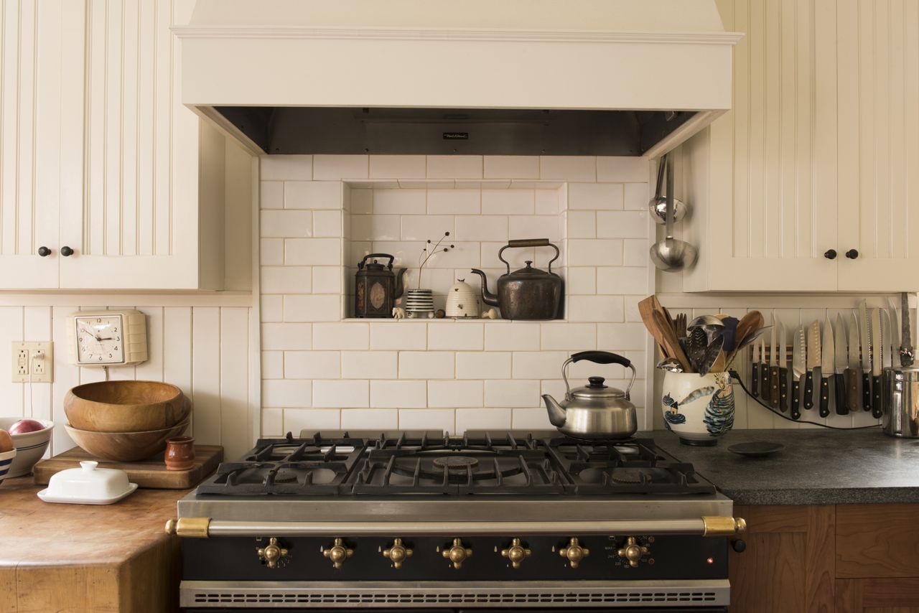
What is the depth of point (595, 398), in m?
1.621
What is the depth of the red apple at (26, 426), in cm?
173.7
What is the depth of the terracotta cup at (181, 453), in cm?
160.7
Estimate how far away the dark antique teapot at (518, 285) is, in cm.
189.9
